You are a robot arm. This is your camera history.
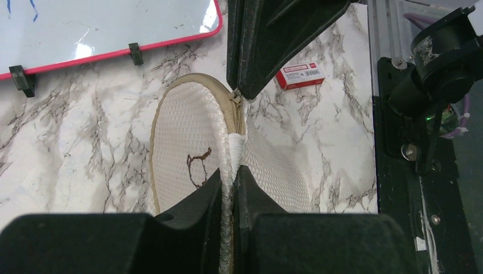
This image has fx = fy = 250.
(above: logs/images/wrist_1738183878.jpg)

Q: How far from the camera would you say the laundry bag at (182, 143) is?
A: ~0.181 m.
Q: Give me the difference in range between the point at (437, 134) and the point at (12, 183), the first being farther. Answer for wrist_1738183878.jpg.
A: ~0.051 m.
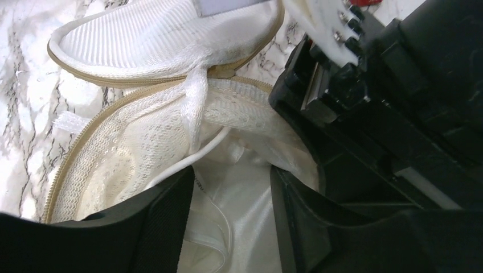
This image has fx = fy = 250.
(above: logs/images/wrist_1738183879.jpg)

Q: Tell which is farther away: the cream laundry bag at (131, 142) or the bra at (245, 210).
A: The bra.
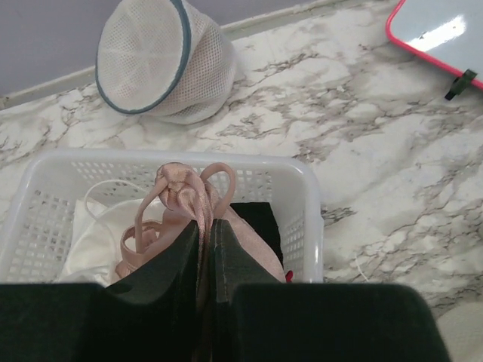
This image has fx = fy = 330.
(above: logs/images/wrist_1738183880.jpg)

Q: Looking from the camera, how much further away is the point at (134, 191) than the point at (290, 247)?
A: ~0.061 m.
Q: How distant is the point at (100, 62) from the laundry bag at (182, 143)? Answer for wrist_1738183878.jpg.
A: ~0.295 m.
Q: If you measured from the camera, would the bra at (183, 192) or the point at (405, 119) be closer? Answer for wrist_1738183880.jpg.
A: The bra at (183, 192).
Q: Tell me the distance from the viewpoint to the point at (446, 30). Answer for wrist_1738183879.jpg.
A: ~0.069 m.
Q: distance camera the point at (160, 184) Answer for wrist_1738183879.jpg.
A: ~0.108 m.
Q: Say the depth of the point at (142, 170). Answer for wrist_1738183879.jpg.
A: ~0.117 m.
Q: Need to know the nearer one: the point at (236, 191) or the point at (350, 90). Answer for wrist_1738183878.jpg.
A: The point at (236, 191).
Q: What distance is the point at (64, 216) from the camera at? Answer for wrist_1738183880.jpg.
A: ~0.421 m.
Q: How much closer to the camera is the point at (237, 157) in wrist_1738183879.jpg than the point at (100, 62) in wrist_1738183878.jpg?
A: 0.243 m.
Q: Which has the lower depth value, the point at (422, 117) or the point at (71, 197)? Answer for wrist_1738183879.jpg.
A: The point at (422, 117).
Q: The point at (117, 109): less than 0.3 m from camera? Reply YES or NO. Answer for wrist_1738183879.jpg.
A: YES.
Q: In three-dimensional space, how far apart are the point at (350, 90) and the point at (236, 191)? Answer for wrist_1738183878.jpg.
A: ~0.382 m.
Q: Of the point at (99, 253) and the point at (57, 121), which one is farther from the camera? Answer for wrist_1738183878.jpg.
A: The point at (57, 121).
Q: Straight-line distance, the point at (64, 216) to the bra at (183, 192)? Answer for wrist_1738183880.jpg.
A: ~0.341 m.
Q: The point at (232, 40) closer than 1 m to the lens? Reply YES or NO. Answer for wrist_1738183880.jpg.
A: YES.
